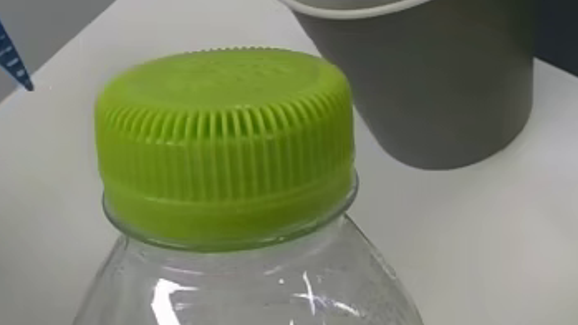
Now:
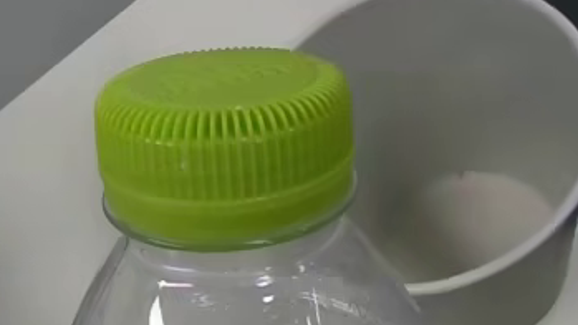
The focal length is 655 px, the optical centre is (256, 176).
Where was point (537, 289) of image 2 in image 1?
[516, 48]
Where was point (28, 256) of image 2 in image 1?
[40, 214]
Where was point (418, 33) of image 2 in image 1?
out of view
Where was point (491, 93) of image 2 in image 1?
out of view
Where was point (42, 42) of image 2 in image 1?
hidden
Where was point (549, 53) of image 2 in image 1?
out of view
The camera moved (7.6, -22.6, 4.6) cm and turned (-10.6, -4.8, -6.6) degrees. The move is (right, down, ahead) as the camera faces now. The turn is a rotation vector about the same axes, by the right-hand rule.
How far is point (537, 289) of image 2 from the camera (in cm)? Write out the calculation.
Match in image 1: (516, 48)
Lens distortion: small
With the camera's turn undone = (516, 48) rotated by (10.6, 4.8, 6.6) degrees = (620, -54)
Parallax in y = -54 − 289 = -343 px
Pixels from centre = -54 − 176 = -230 px
Depth = (focal length × move down − pixels from centre × move ahead) ÷ parallax = (655 × (-22.6) − (-230) × 4.6) ÷ (-343) = (-14803 − (-1058)) ÷ (-343) = -13745 ÷ (-343) = 40.1 cm
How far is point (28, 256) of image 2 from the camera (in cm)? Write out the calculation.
Match in image 1: (40, 214)
Lens distortion: small
With the camera's turn undone = (40, 214) rotated by (10.6, 4.8, 6.6) degrees = (102, 71)
Parallax in y = 71 − 256 = -185 px
Pixels from centre = 71 − 176 = -105 px
Depth = (focal length × move down − pixels from centre × move ahead) ÷ parallax = (655 × (-22.6) − (-105) × 4.6) ÷ (-185) = (-14803 − (-483)) ÷ (-185) = -14320 ÷ (-185) = 77.4 cm
